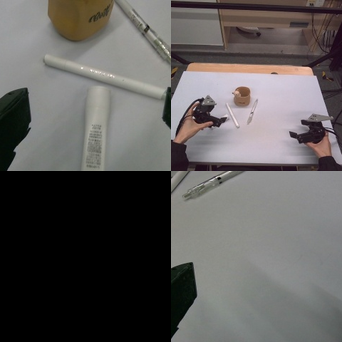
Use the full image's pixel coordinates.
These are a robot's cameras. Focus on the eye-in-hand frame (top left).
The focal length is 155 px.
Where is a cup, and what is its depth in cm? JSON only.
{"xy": [81, 17], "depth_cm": 16.8}
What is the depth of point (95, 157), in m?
0.129
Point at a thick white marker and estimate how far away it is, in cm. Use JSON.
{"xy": [97, 128], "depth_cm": 13.8}
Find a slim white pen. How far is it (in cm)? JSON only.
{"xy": [104, 75], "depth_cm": 17.2}
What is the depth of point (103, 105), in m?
0.146
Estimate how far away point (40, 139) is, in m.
0.153
